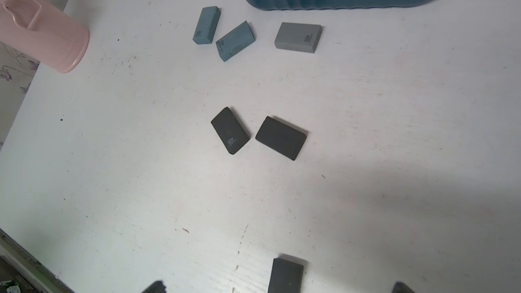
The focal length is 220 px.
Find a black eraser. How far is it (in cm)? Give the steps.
Location: (226, 124)
Opposite edges: (218, 113), (241, 147)
Apparent span = √((241 - 218)² + (147 - 113)²) = 41 px
Actual span ≈ 4.6 cm
Depth = focal length · actual span / apparent span = 220 · 4.6 / 41 = 24.7 cm
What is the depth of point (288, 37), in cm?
23.4
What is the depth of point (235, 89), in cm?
25.6
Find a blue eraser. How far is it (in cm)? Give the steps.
Location: (240, 37)
Opposite edges: (218, 52), (250, 30)
Apparent span = √((250 - 218)² + (52 - 30)²) = 39 px
Actual span ≈ 4.5 cm
Depth = focal length · actual span / apparent span = 220 · 4.5 / 39 = 25.4 cm
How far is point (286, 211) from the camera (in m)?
0.20
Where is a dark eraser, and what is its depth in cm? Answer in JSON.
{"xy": [284, 288], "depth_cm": 18.0}
